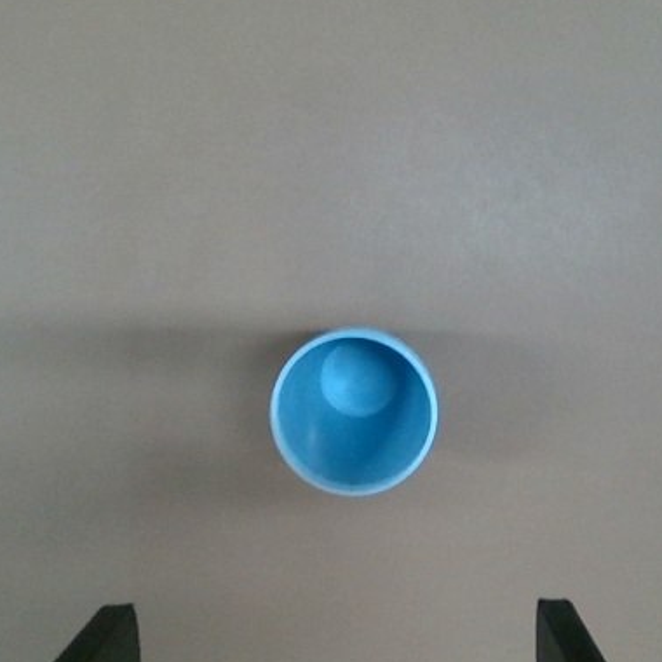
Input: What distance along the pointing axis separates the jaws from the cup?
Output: about 247 mm
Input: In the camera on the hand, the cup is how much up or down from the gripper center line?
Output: up 9 mm
